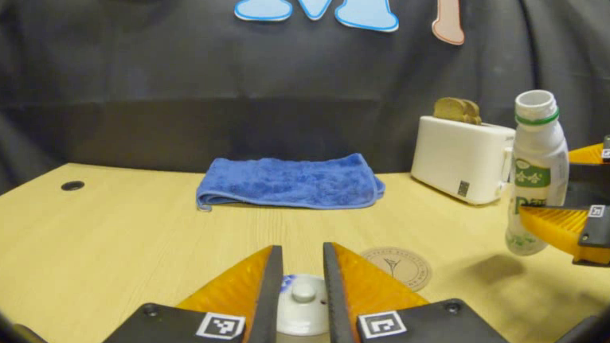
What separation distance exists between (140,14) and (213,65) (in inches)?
9.60

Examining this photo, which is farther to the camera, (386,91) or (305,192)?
(386,91)

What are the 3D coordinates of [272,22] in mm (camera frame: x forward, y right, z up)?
(450, -69, 359)

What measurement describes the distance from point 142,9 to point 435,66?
29.08 inches

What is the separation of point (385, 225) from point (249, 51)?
18.35 inches

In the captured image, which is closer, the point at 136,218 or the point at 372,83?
the point at 136,218

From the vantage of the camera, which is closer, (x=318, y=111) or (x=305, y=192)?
(x=305, y=192)

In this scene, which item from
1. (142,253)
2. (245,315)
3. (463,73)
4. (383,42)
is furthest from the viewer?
(463,73)

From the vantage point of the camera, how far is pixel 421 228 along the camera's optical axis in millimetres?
375

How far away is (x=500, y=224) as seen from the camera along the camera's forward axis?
1.172ft

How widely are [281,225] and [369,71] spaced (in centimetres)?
41.8

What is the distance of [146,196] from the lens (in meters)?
0.415

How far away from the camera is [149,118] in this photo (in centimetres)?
47.5

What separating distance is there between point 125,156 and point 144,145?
2.76 inches

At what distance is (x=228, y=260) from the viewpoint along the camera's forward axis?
288 mm

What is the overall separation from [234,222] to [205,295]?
30.1 cm

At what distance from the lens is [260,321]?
7.5 cm

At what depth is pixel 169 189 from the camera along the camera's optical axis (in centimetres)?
46.5

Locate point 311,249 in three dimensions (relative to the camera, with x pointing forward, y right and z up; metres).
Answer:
(0.328, 0.010, -0.121)

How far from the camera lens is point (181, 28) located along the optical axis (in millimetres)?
413

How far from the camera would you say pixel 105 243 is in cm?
25.4

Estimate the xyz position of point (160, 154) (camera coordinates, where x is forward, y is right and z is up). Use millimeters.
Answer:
(521, -337, 34)

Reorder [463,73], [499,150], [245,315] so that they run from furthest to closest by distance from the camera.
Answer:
[463,73] → [499,150] → [245,315]
